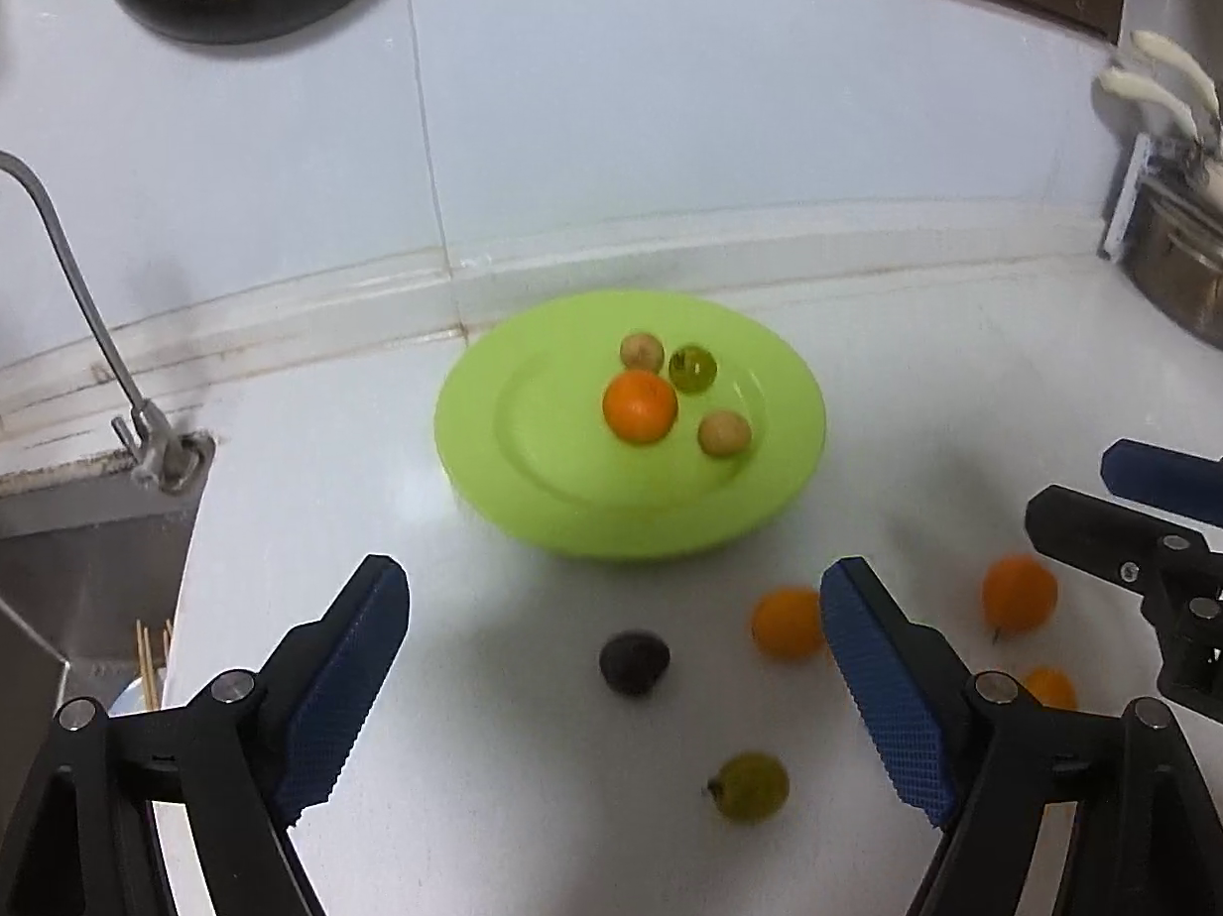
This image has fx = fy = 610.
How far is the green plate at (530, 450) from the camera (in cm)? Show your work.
True size ≈ 21.8 cm
Edge pixels: (434, 425), (824, 425)
Size in the image = 824 - 434 = 390 px
Depth = focal length × true size / size in the image = 610 × 21.8 / 390 = 34.1 cm
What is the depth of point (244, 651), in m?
0.24
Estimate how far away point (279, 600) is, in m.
0.27
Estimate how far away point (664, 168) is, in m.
0.41
